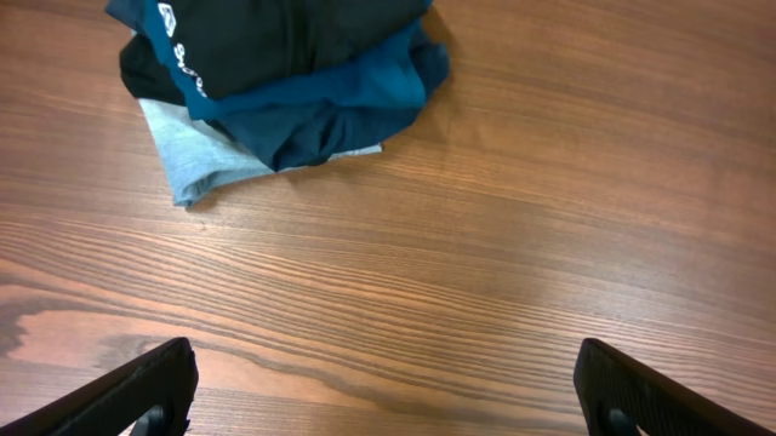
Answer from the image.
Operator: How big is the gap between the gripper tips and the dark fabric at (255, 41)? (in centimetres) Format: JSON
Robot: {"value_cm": 28.9}
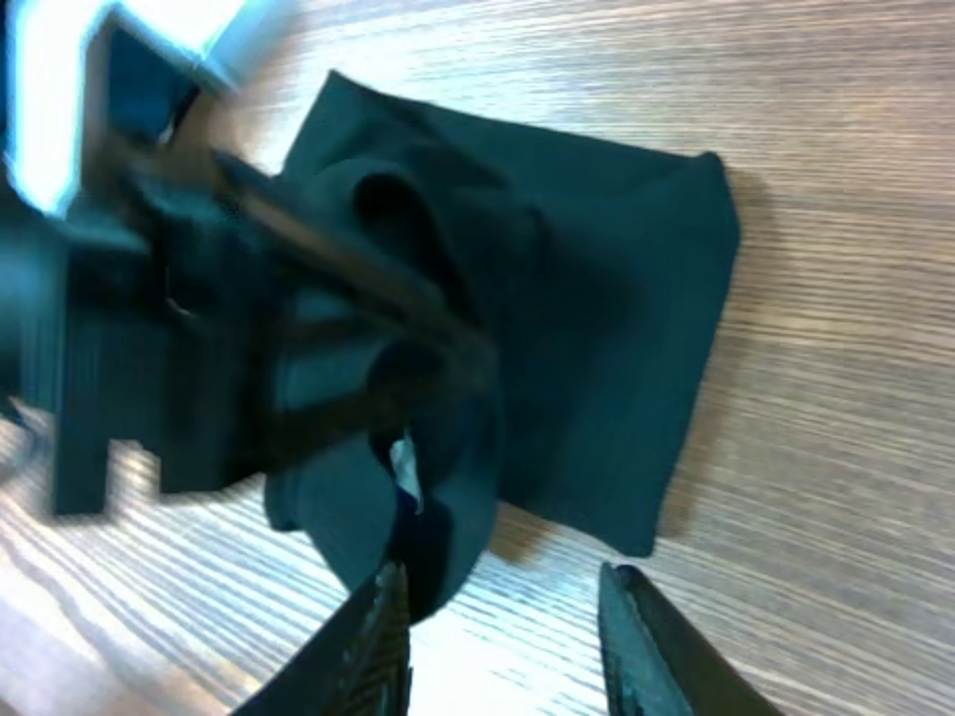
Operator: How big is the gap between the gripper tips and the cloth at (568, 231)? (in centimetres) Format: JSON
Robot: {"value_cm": 19.0}
